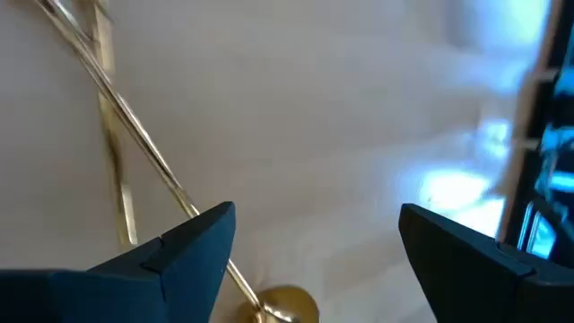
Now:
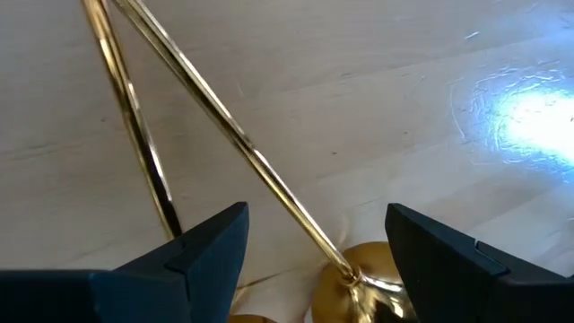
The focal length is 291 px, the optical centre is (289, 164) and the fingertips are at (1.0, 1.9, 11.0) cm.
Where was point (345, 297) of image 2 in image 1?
[253, 321]
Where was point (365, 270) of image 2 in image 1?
[270, 303]
